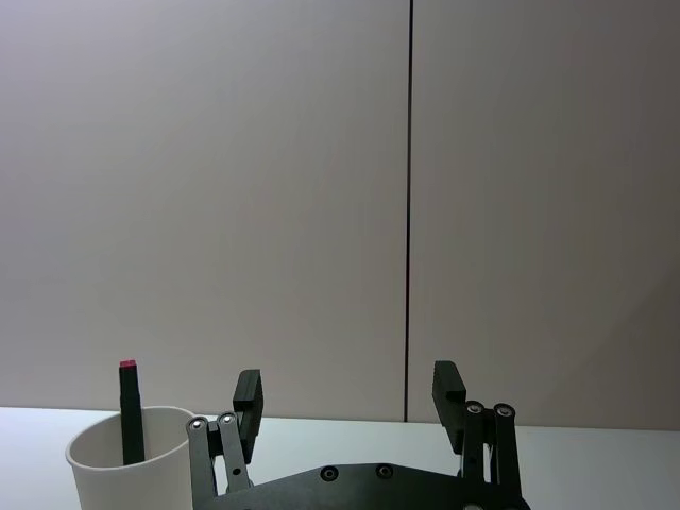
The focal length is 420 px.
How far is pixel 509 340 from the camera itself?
50.9cm

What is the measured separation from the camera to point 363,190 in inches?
19.82

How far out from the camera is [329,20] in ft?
1.562

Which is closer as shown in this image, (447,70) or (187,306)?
(447,70)

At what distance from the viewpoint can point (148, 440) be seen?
0.337m

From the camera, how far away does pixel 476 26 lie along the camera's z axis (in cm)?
45.8

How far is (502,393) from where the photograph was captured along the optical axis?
1.706 ft

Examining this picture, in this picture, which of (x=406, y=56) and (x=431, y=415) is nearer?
(x=406, y=56)

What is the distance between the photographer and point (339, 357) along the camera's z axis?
21.24 inches

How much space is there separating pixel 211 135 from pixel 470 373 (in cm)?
43.6

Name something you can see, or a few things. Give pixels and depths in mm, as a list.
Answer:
- pen holder (128, 478): 266 mm

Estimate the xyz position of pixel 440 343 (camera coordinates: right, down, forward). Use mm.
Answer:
(127, 110, 520)

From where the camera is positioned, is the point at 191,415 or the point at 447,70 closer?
the point at 191,415

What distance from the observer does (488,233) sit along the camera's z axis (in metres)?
0.492

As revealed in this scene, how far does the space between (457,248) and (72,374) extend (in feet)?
1.817

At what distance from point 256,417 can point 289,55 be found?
44.4cm

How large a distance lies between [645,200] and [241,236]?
0.473 meters

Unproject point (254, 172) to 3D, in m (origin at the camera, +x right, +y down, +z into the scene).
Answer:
(-0.103, -0.102, 0.516)
